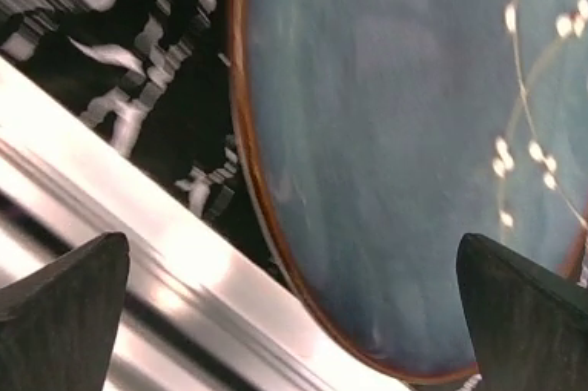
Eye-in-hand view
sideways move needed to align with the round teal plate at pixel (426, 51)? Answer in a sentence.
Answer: The TCP must translate sideways to align with the round teal plate at pixel (426, 51), by 1.7 inches right.
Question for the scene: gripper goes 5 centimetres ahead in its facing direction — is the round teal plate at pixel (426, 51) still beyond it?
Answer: yes
